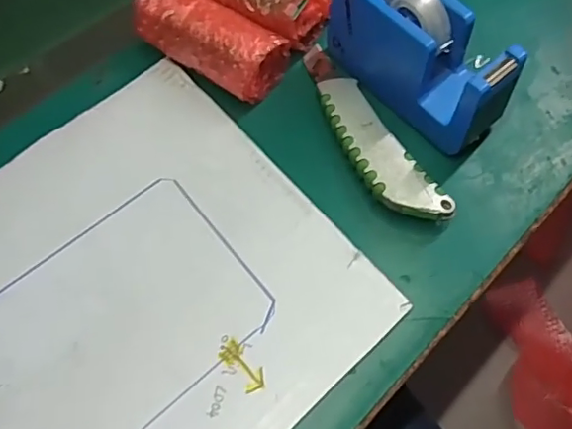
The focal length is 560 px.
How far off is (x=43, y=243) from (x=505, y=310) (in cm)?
86.4

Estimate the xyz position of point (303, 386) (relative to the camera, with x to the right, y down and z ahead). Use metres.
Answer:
(0.010, 0.093, 0.325)

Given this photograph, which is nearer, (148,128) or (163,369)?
(163,369)

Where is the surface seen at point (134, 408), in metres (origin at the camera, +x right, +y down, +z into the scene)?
(-0.081, 0.103, 0.323)

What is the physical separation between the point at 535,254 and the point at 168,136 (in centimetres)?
97.0

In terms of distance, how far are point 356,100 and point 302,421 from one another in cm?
20.1

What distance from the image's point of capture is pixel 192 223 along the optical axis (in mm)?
362

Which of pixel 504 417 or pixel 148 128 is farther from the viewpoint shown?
pixel 504 417

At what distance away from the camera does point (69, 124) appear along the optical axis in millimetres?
396

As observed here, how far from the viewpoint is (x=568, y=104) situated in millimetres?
388

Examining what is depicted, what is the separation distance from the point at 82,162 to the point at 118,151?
0.079ft

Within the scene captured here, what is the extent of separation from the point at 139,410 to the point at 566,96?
34.8 centimetres

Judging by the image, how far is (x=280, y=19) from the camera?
377 mm

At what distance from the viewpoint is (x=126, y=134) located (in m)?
0.384

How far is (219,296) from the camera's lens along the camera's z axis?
344mm

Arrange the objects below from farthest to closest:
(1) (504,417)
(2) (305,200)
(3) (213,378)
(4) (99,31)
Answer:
(1) (504,417) > (4) (99,31) > (2) (305,200) > (3) (213,378)

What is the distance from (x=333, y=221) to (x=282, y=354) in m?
0.085

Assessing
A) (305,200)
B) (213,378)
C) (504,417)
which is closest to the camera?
(213,378)

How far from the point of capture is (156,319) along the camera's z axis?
13.47 inches

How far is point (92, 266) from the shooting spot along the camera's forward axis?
0.360 m

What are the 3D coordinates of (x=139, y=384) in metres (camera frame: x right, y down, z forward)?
(-0.080, 0.091, 0.329)

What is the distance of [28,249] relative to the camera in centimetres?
36.8

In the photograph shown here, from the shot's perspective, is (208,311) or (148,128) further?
(148,128)
